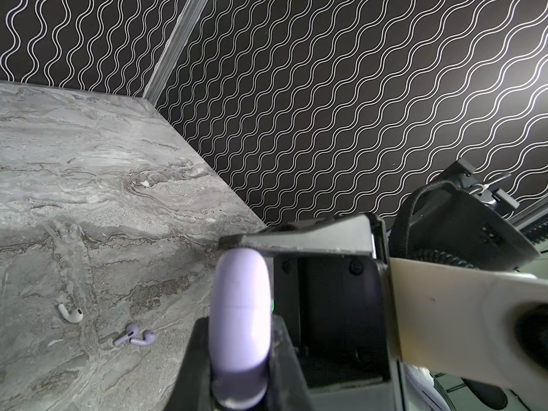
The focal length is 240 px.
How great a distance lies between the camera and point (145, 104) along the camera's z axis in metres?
0.75

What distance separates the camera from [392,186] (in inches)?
28.13

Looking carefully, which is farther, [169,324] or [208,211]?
[208,211]

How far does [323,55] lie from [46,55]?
68.4cm

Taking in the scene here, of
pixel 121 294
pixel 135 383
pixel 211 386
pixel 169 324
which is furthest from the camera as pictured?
pixel 169 324

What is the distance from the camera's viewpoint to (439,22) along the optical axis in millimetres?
591

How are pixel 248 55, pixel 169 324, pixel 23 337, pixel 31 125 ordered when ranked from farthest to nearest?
pixel 248 55, pixel 31 125, pixel 169 324, pixel 23 337

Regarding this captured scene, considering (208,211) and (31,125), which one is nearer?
(31,125)

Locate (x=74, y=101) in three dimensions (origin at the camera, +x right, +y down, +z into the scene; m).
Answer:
(-0.488, -0.238, 0.517)

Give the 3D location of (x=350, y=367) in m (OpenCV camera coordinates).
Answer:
(0.037, 0.076, 0.131)

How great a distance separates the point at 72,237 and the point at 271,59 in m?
0.66

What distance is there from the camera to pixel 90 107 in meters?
0.54

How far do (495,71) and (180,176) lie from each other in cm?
77.2

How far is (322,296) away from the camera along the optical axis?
0.495ft

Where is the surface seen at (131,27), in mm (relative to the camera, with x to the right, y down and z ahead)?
(-395, -463, 601)

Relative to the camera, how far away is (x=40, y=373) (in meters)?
0.23

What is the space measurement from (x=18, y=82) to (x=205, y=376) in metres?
0.73

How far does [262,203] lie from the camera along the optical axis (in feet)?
2.73

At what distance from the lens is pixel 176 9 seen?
0.68m

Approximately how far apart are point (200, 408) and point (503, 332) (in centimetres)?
11.3

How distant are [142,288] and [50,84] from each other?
0.55m

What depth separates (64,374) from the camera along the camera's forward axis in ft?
0.80

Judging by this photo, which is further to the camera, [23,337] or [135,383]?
[135,383]
